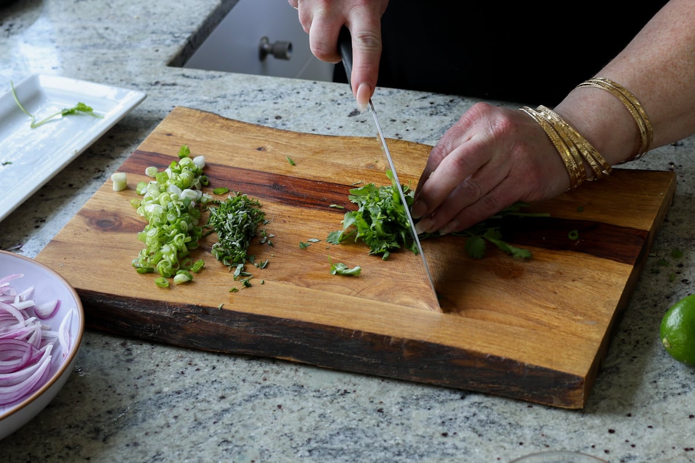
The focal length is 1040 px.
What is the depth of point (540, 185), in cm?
77.4
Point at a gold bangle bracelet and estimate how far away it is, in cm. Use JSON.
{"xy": [630, 107], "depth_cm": 77.1}
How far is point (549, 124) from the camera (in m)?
0.774
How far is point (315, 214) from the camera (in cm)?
81.5
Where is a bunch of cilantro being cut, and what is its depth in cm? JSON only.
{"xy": [396, 228], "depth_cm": 77.7}
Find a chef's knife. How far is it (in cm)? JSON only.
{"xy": [379, 134], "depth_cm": 76.5}
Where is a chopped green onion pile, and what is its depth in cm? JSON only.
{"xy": [171, 219], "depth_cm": 78.4}
